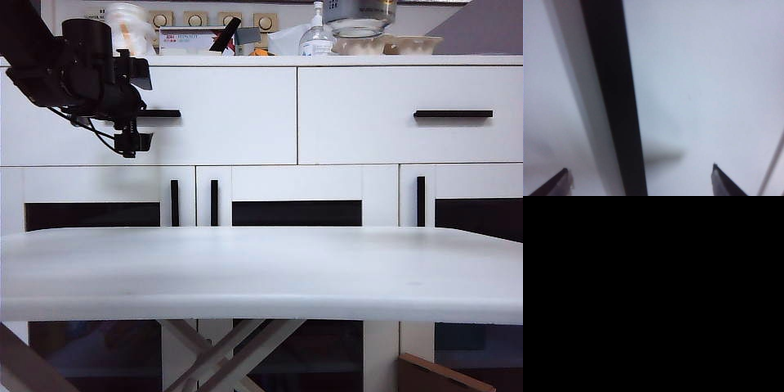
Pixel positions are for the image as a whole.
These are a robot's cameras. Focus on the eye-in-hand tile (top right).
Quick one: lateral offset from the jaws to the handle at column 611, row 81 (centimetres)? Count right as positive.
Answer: -1.4
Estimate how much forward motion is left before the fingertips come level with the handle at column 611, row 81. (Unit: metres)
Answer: 0.019
